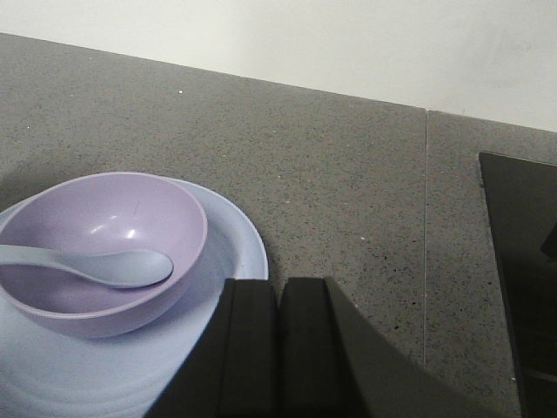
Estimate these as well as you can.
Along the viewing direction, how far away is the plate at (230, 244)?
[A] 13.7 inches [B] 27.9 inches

A

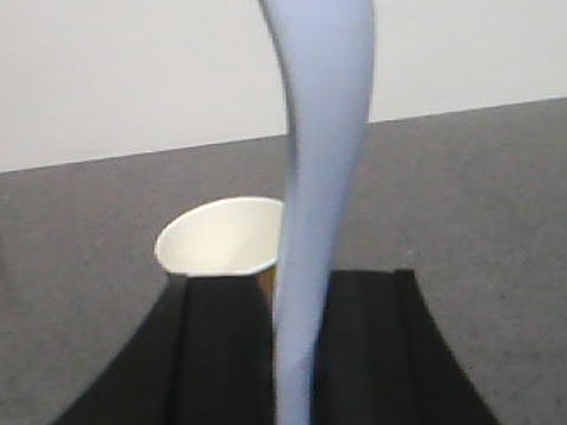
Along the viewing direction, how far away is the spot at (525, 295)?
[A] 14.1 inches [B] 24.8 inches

B

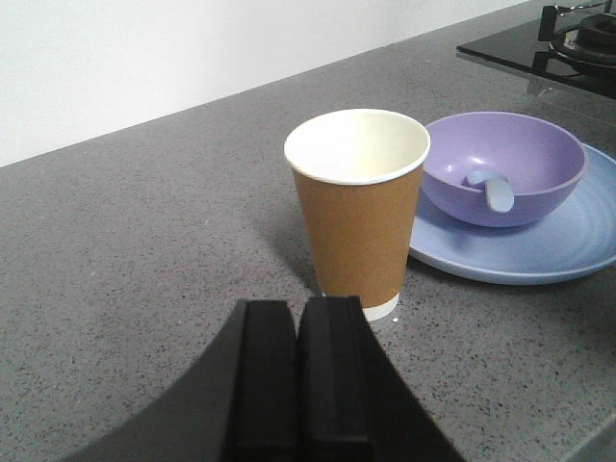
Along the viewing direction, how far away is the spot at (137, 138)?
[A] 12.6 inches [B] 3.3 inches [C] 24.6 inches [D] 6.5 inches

C

